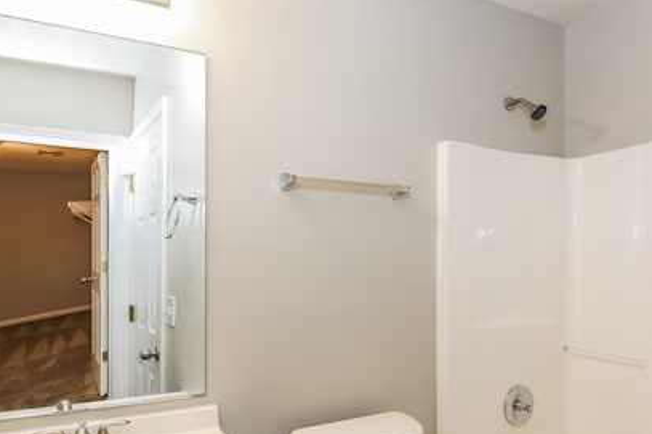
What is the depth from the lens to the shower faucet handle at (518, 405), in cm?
200.2
